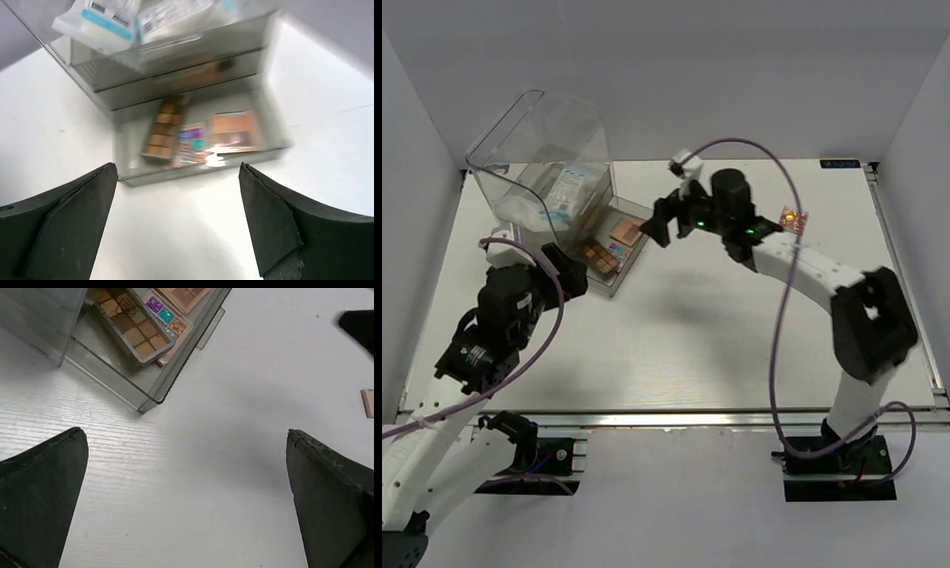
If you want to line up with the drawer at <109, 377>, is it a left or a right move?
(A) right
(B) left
B
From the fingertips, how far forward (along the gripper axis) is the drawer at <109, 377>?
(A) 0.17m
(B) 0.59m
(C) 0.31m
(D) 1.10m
A
